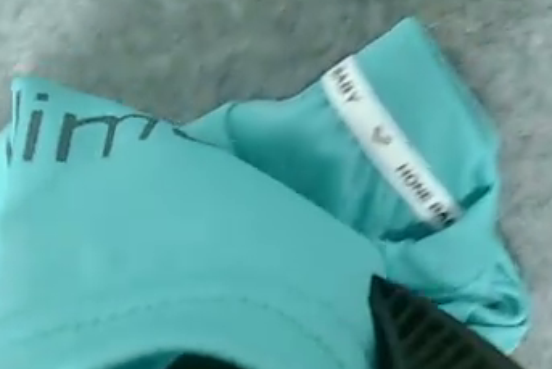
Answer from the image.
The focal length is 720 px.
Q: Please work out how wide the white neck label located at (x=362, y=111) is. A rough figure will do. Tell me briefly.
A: Best guess: 0.01 m.
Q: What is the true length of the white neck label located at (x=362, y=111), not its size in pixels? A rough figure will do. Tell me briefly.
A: 0.05 m.
